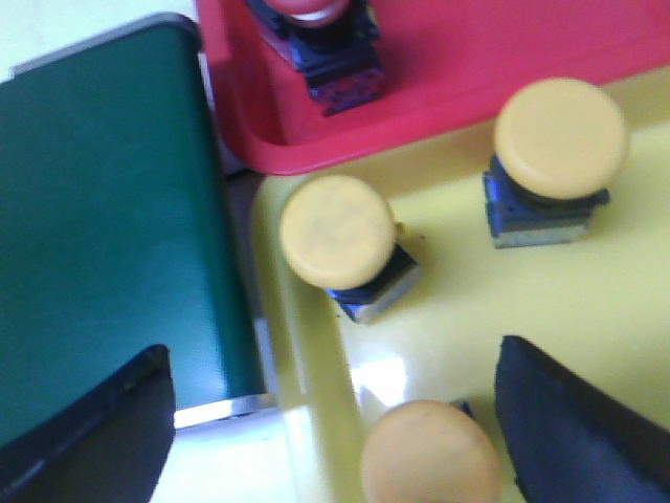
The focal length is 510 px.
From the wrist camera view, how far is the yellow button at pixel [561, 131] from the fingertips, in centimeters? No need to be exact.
10 centimeters.
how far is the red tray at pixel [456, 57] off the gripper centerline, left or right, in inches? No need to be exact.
Right by 2 inches.
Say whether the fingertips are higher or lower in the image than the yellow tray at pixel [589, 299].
Lower.
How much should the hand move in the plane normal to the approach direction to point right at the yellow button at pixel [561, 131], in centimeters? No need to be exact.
Right by 7 centimeters and up by 5 centimeters.
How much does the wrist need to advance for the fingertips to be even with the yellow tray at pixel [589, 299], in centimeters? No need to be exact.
10 centimeters.
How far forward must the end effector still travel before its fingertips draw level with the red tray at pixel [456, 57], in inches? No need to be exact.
7 inches.
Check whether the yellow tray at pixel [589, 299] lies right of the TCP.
Yes.
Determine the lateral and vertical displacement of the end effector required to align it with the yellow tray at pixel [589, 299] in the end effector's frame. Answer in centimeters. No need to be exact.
Right by 10 centimeters and down by 3 centimeters.
